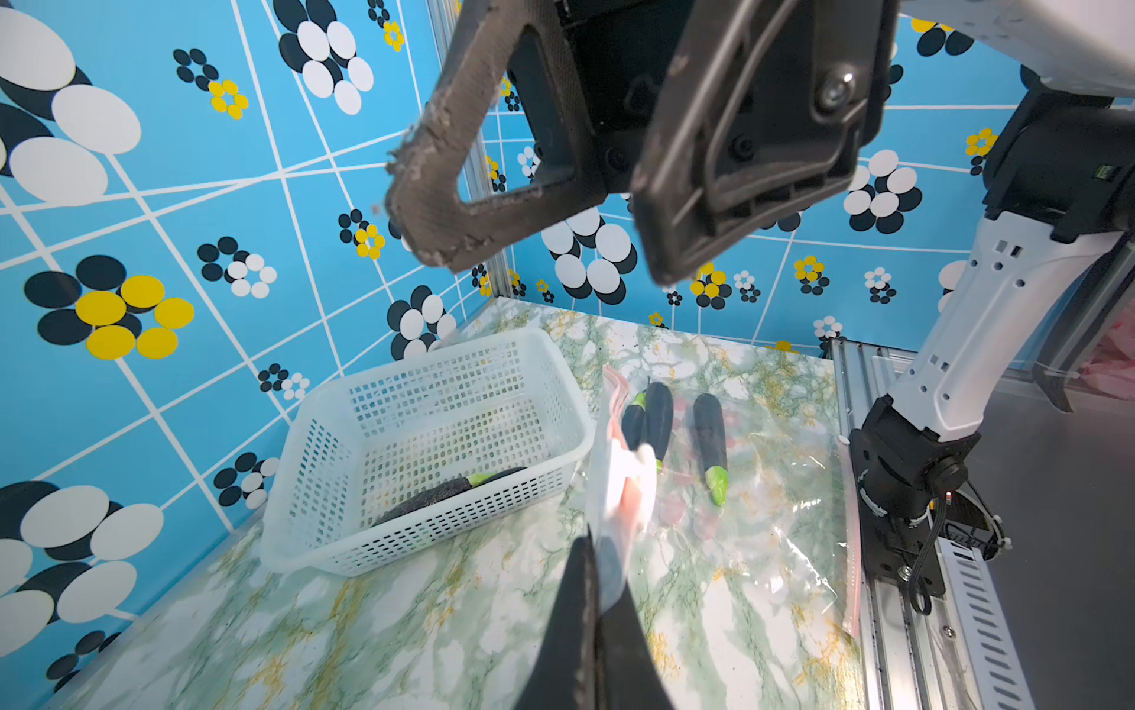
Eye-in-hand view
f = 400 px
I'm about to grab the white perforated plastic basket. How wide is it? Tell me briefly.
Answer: Looks like 0.258 meters.
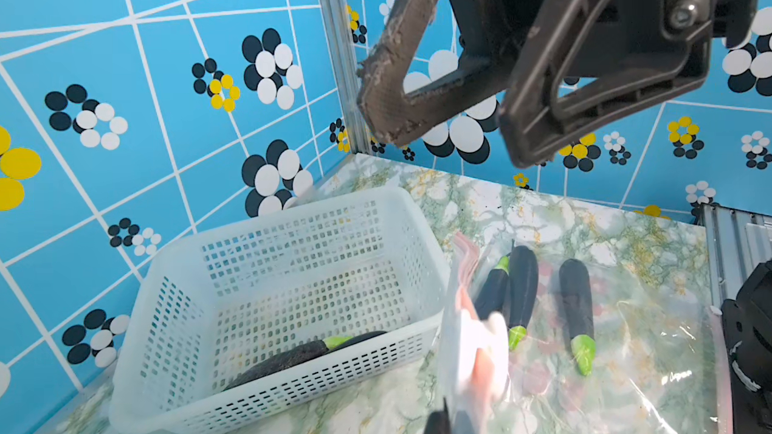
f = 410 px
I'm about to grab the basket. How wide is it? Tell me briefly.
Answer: Looks like 0.258 meters.
